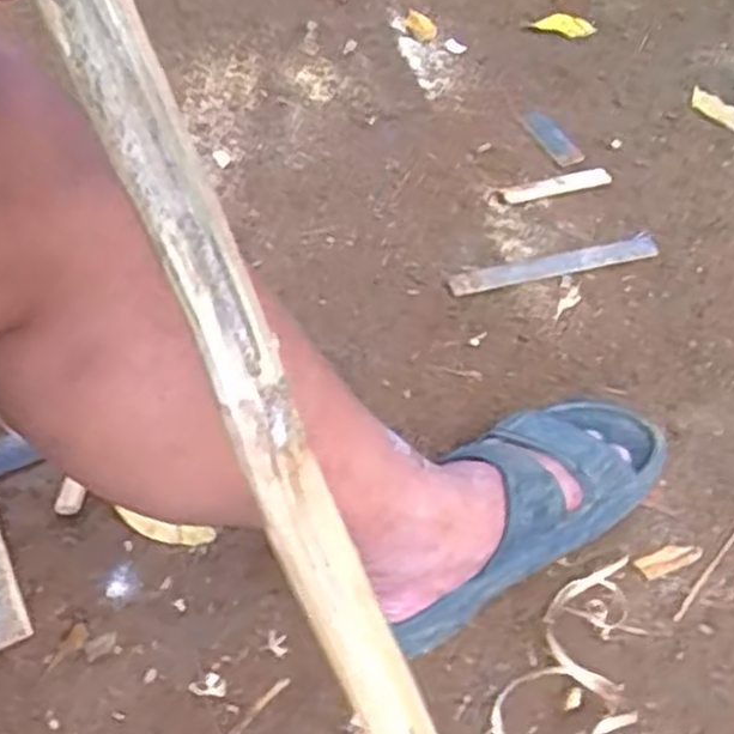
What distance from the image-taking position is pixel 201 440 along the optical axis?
42.4 cm

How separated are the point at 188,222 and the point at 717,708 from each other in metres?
0.531

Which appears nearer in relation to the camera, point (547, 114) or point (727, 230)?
point (727, 230)

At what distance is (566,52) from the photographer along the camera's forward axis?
1189 mm

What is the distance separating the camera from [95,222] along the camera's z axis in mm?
368

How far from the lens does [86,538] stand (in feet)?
2.247

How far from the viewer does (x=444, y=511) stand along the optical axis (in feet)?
1.866

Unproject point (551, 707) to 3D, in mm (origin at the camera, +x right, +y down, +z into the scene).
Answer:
(128, 234, 597)

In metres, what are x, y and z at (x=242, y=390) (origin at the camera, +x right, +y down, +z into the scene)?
(-0.039, 0.007, 0.273)

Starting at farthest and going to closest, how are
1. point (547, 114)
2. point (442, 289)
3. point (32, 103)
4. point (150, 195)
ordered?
point (547, 114) > point (442, 289) > point (32, 103) > point (150, 195)

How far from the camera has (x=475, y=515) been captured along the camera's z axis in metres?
0.581

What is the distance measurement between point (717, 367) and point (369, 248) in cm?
37.6

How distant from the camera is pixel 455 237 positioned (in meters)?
0.919

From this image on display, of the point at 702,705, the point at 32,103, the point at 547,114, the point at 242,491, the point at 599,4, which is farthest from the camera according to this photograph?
the point at 599,4

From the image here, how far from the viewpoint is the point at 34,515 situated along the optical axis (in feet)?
2.294

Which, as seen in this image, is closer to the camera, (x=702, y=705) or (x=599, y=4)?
(x=702, y=705)

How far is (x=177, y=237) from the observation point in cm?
25.5

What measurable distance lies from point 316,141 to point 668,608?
66.1 cm

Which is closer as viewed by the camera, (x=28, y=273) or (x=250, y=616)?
(x=28, y=273)

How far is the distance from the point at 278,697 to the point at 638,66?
944 millimetres

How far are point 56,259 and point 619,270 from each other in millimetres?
659

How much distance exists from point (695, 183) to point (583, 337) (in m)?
0.287

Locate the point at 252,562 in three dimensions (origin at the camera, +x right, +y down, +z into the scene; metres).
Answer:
(-0.087, 0.148, 0.672)
